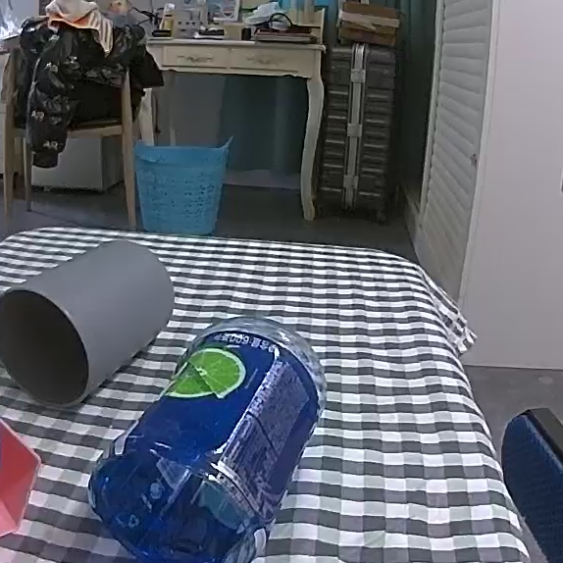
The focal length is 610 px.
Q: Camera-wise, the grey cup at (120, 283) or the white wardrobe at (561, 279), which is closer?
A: The grey cup
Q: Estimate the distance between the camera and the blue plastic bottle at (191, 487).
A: Approx. 18.5 cm
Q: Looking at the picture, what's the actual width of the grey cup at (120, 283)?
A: Approx. 6.4 cm
